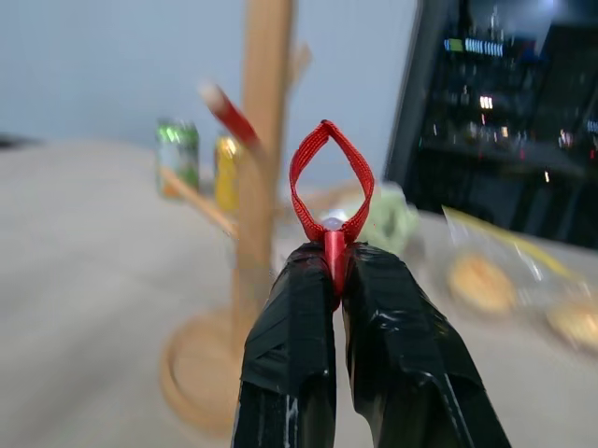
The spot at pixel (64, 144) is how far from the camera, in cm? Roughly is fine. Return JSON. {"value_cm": 82}
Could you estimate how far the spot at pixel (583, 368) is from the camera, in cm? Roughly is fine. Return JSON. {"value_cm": 31}
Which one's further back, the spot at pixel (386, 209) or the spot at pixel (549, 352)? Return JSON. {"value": "spot at pixel (386, 209)"}
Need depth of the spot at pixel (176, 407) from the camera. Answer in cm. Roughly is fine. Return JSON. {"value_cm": 24}
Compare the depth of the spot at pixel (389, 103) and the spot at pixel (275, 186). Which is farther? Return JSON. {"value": "spot at pixel (389, 103)"}
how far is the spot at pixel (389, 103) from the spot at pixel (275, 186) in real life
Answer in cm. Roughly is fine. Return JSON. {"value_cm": 69}
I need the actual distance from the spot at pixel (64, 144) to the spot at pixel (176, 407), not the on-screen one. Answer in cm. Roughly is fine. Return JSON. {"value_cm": 79}
